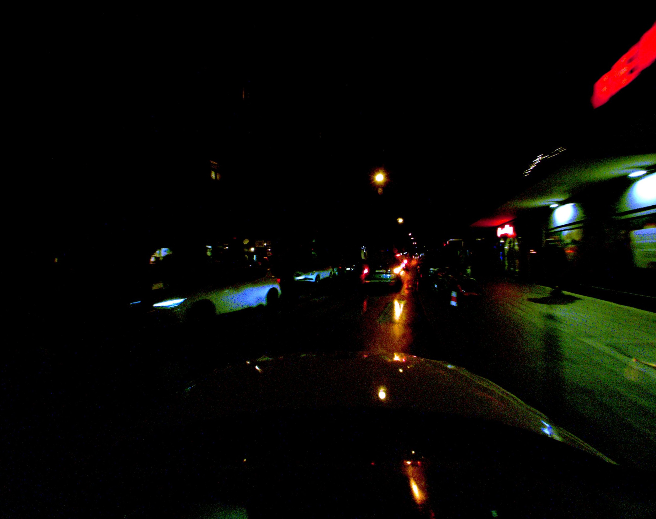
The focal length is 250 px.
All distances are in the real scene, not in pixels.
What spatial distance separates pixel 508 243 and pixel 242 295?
693 inches

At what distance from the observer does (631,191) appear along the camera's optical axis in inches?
248

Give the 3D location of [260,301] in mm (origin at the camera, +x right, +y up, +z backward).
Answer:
(-2315, -1386, -7849)

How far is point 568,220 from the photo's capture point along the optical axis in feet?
29.6

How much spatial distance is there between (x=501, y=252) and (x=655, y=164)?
12191mm

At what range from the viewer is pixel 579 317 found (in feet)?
17.8

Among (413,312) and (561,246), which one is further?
(561,246)

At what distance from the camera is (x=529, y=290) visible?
9.37 metres

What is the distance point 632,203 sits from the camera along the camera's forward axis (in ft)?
20.4

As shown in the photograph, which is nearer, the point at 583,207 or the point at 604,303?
the point at 604,303

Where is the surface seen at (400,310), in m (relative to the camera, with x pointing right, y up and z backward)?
(1.96, -1.50, -7.12)

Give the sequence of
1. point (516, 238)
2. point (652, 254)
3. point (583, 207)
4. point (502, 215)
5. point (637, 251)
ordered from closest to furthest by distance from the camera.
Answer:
1. point (652, 254)
2. point (637, 251)
3. point (583, 207)
4. point (502, 215)
5. point (516, 238)

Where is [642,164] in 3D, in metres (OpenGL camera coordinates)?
(7.33, 2.17, -5.79)

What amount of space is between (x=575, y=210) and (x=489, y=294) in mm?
4097

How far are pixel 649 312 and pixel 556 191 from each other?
454 centimetres

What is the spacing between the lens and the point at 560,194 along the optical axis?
28.9 ft

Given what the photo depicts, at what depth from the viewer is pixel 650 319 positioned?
492cm

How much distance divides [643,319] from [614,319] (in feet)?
1.36

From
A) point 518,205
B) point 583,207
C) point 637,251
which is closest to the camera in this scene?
point 637,251

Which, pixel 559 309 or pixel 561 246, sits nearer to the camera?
pixel 559 309

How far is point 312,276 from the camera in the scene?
52.9 ft

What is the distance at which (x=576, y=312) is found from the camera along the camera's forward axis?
226 inches

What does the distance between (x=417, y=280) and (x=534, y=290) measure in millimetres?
5385
